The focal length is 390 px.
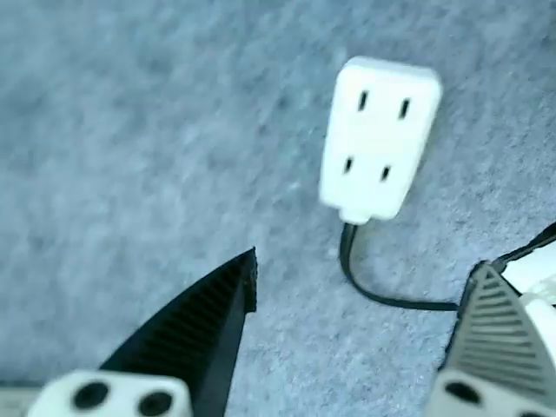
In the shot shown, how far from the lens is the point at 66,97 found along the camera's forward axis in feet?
0.384

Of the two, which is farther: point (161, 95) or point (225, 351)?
point (161, 95)

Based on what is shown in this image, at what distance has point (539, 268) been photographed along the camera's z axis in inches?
7.95

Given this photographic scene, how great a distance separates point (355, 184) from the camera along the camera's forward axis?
14.0 centimetres

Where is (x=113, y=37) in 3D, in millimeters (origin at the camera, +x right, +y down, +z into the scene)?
(-46, -48, 111)

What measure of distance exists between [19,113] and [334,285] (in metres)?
0.141

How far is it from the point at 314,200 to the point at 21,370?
147 mm

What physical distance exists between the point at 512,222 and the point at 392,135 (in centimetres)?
10.4

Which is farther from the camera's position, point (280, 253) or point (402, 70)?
point (280, 253)

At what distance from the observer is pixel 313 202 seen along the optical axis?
15.8 centimetres

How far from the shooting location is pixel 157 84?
12.1cm

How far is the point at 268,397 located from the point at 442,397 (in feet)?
0.565

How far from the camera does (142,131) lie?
127mm

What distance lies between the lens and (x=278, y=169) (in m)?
0.146

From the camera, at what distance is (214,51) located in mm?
119

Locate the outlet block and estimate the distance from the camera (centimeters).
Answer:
(378,140), 12.9 centimeters

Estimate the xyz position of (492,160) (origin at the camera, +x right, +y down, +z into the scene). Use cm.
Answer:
(9.1, -2.1, 16.7)

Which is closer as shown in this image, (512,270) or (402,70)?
(402,70)
